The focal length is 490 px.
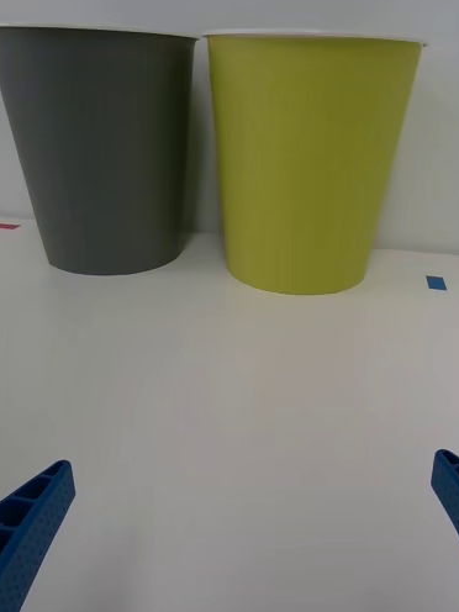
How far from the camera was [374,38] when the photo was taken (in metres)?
0.38

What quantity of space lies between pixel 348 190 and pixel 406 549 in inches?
12.44

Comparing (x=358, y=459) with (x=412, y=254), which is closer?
(x=358, y=459)

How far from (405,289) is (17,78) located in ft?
1.39

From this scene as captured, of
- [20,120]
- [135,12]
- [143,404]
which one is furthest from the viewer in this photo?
[135,12]

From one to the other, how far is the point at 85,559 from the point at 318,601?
10.9cm

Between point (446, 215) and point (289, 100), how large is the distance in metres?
0.30

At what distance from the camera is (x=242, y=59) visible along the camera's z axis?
1.330 ft

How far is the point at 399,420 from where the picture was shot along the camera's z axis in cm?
31.5

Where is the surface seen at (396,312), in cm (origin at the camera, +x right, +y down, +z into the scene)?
(16.1, 0.7, 45.9)

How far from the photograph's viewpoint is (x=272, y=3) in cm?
53.3

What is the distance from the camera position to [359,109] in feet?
1.33

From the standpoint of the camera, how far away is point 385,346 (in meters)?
0.40

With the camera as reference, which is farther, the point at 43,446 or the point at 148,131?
the point at 148,131

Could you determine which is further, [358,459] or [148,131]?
[148,131]

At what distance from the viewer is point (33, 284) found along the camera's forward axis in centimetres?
50.6

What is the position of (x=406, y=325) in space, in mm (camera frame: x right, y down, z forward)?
(162, 18, 435)

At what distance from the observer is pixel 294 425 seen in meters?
0.31

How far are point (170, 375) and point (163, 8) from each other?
432 millimetres

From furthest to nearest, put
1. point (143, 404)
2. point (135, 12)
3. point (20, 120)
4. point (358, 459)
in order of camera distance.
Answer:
point (135, 12), point (20, 120), point (143, 404), point (358, 459)

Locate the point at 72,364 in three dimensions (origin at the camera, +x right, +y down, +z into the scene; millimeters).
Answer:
(-119, 45, 372)

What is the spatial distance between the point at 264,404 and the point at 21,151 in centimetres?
35.6

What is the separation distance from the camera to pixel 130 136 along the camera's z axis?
1.542ft
